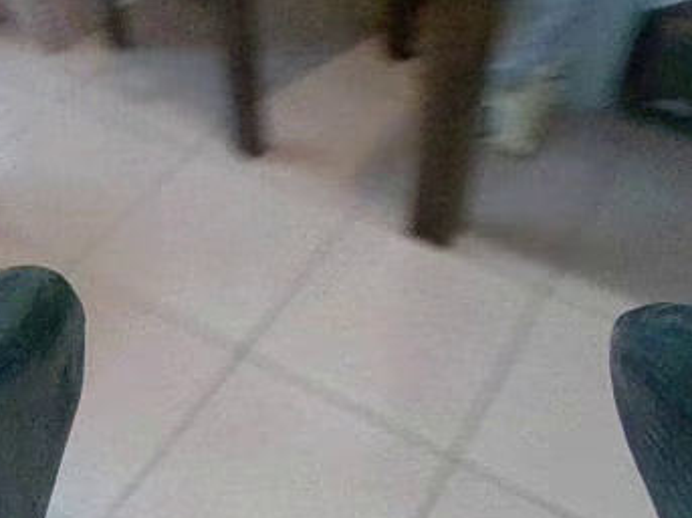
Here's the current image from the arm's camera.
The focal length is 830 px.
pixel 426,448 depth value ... 91.4 centimeters
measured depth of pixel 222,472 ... 89.0 centimeters
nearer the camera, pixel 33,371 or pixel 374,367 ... pixel 33,371
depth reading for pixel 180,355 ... 98.5 centimeters
